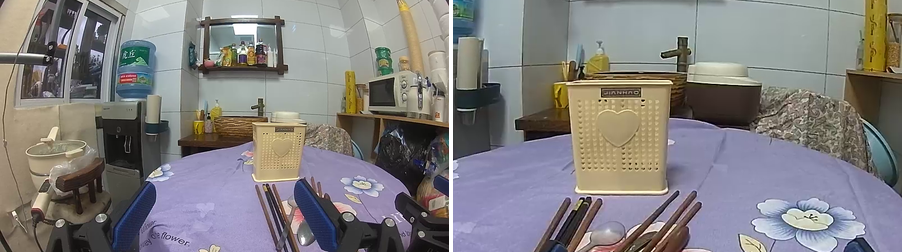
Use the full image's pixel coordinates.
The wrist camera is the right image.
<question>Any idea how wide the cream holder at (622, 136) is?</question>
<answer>~131 mm</answer>
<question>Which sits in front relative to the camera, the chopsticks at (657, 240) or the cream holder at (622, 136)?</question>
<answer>the chopsticks</answer>
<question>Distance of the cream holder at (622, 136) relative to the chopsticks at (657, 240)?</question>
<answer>~160 mm</answer>
